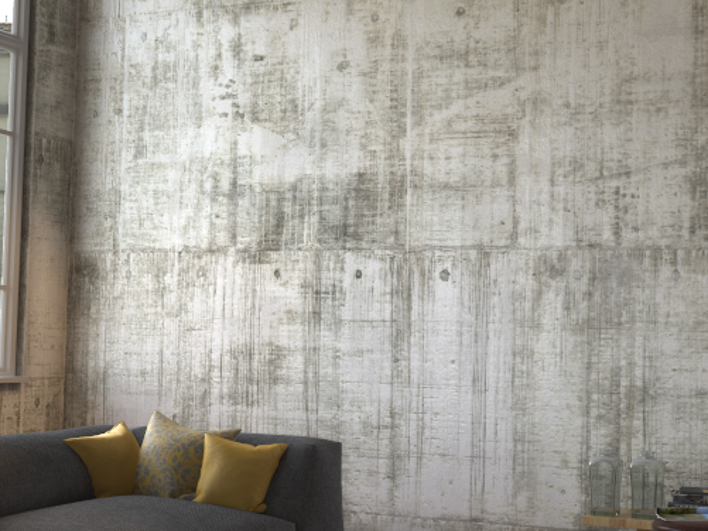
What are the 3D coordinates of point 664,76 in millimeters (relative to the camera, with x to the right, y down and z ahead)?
(1809, -1101, 7191)

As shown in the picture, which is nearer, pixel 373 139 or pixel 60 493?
pixel 60 493

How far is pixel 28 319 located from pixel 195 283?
3.85 feet

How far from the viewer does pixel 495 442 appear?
7521mm

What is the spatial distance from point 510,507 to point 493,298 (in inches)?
49.9

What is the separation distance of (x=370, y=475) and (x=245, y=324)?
1.34 meters

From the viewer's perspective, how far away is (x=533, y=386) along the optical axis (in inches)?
293

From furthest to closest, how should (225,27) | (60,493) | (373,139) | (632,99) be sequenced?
(225,27), (373,139), (632,99), (60,493)

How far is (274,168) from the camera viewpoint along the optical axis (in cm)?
838

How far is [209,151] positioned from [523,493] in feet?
10.3

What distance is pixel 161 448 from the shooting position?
5415mm

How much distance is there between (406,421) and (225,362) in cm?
138

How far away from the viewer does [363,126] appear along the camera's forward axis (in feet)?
26.5

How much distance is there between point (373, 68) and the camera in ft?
26.5

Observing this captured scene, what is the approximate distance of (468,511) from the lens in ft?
24.8

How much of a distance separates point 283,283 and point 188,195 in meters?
0.96

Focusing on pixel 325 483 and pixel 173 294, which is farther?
pixel 173 294

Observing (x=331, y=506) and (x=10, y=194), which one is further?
(x=10, y=194)

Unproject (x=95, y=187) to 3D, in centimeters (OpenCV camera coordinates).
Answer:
(-180, -55, 906)

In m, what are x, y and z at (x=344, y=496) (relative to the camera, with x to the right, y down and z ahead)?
(-0.06, 1.47, 7.97)

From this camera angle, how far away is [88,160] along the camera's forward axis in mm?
9103

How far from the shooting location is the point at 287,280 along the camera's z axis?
8.28 meters

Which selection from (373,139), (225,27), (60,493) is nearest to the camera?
(60,493)
